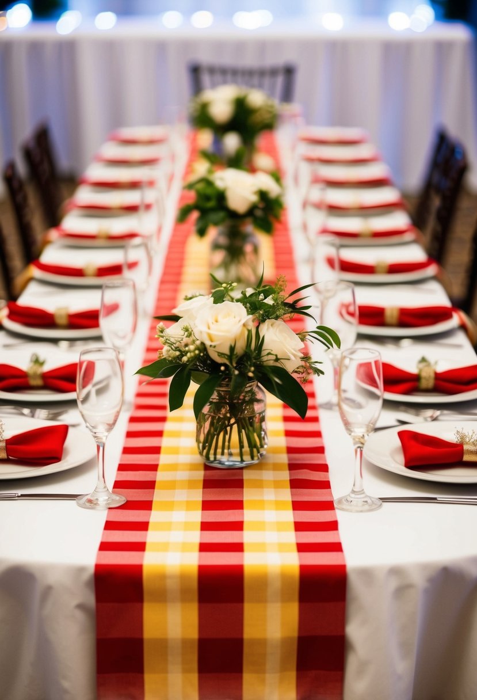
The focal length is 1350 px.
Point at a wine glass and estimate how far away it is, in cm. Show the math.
Position in the image: (359, 415)
Endpoints: (357, 512), (361, 347)
Apparent span = √((361 − 357)² + (512 − 347)²) = 165 px
Actual span ≈ 22.9 cm
Distance from the camera = focal length × actual span ÷ apparent span = 1350 × 22.9 ÷ 165 = 187.4 cm
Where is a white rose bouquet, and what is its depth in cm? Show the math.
Position in the image: (236, 361)
Endpoints: (198, 446), (282, 278)
Apparent span = √((282 − 198)² + (446 − 278)²) = 188 px
Actual span ≈ 27.3 cm
Distance from the camera = focal length × actual span ÷ apparent span = 1350 × 27.3 ÷ 188 = 196.0 cm
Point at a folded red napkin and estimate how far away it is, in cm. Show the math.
Position in the image: (381, 266)
Endpoints: (328, 264), (434, 264)
Apparent span = 434 − 328 = 106 px
Actual span ≈ 22.5 cm
Distance from the camera = focal length × actual span ÷ apparent span = 1350 × 22.5 ÷ 106 = 286.6 cm
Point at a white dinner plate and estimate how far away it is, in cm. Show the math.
Position in the image: (392, 276)
Endpoints: (341, 278), (437, 273)
Apparent span = √((437 − 341)² + (278 − 273)²) = 96 px
Actual span ≈ 20.0 cm
Distance from the camera = focal length × actual span ÷ apparent span = 1350 × 20.0 ÷ 96 = 281.2 cm
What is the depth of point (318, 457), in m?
2.08
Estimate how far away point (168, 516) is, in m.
1.92
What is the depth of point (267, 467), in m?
2.04
